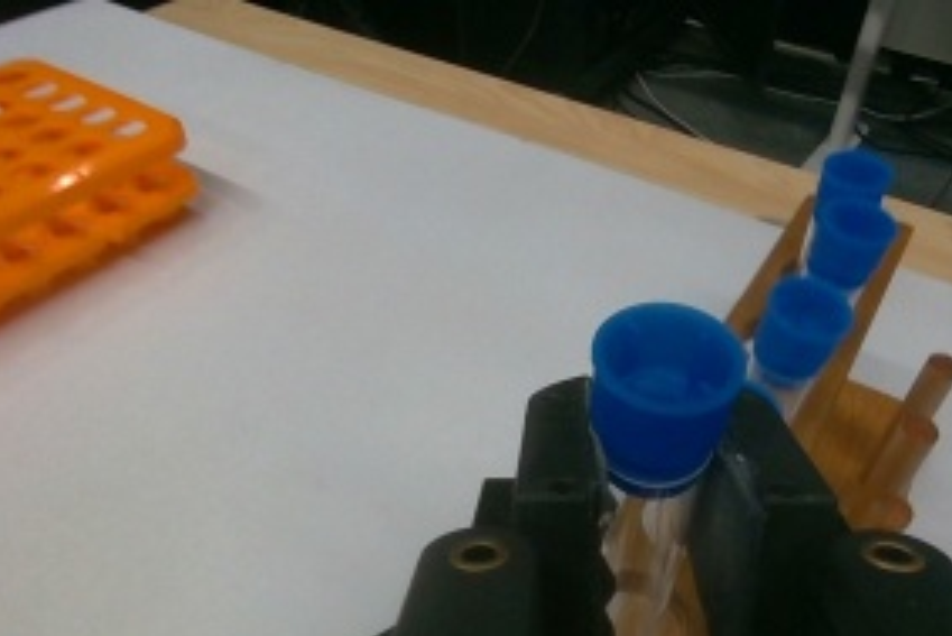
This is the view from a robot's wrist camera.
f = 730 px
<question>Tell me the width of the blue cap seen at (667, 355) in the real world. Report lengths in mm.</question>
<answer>15 millimeters</answer>
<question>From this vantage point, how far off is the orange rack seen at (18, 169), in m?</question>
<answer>0.307 meters</answer>
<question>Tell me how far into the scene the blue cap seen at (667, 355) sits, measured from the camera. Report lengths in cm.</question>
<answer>8.7 centimeters</answer>
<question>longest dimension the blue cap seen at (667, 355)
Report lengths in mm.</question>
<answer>23 millimeters</answer>
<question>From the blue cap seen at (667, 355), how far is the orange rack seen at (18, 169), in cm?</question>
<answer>34.3 centimeters</answer>
